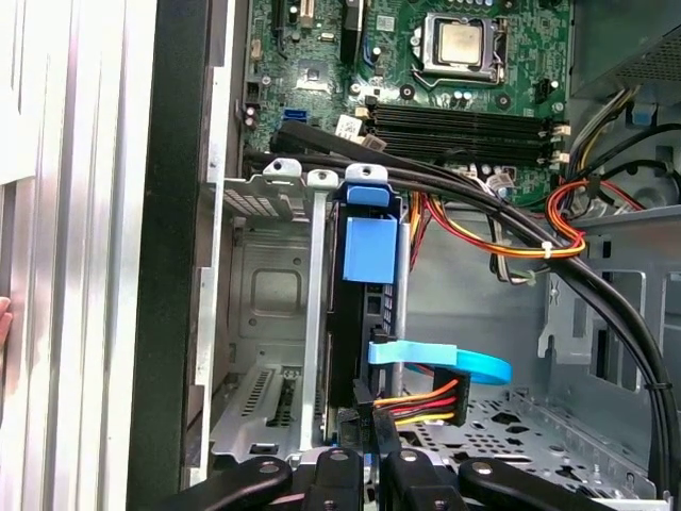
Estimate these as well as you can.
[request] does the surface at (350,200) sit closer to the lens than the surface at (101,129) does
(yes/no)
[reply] yes
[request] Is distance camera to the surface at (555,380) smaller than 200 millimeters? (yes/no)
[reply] no
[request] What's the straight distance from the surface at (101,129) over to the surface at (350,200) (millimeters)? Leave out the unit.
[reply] 252
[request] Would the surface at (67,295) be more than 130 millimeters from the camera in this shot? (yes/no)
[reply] yes
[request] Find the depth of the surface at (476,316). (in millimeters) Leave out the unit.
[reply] 337
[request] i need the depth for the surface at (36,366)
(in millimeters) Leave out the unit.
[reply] 316
